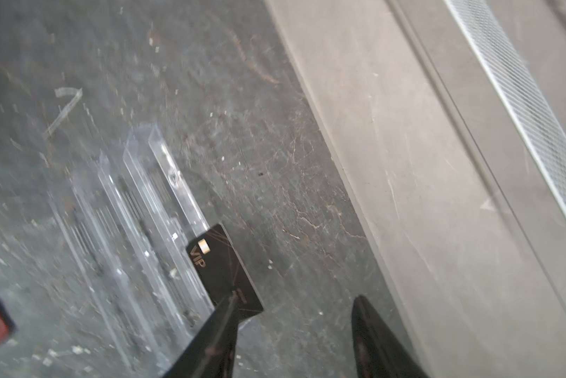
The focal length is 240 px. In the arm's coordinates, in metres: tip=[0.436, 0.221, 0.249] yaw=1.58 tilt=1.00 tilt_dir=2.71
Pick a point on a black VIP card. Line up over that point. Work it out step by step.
Black VIP card: pixel (222, 270)
Going straight down, the gripper lands at: (179, 288)
Error right in the picture ≈ 0.017 m
Error up in the picture ≈ 0.017 m
Picture right, in the arm's axes = (cos(yaw), sin(yaw)) = (cos(1.58), sin(1.58)) = (-0.009, 1.000)
Picture up, in the arm's axes = (-sin(yaw), cos(yaw)) = (-1.000, -0.009)
Move = error right × picture right + error up × picture up = 0.017 × (-0.009, 1.000) + 0.017 × (-1.000, -0.009) = (-0.017, 0.017) m
New position = tip + move = (0.436, 0.221) + (-0.017, 0.017) = (0.419, 0.238) m
Length of the move = √((-0.017)² + 0.017²) = 0.024 m
Lined up already (within 0.02 m)? 0.024 ≥ 0.02, so no
